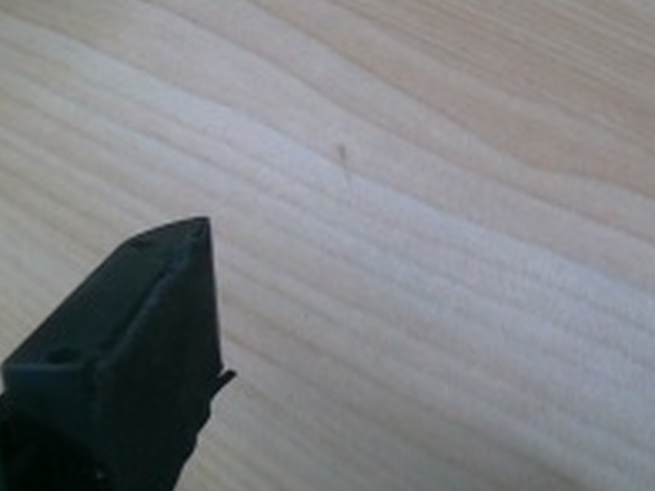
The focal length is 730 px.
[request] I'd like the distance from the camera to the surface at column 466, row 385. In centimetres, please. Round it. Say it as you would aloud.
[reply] Fourteen centimetres.
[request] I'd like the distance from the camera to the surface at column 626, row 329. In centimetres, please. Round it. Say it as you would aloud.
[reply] Fourteen centimetres.
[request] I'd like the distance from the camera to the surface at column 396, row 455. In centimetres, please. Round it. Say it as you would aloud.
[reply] Thirteen centimetres.
